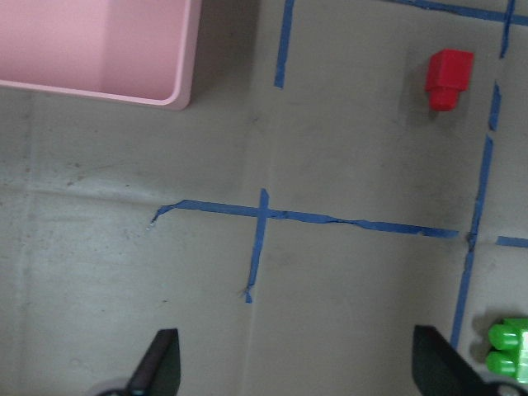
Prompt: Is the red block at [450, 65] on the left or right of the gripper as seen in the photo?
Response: Right

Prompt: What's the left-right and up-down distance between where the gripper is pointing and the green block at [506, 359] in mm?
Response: Right by 252 millimeters, then down by 147 millimeters

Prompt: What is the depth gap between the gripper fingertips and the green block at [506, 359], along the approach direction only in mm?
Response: Around 244 millimeters

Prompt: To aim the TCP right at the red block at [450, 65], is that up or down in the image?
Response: Up

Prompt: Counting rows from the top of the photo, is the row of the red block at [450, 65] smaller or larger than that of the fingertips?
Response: Smaller

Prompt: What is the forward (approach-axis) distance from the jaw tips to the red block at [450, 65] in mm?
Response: Around 239 millimeters

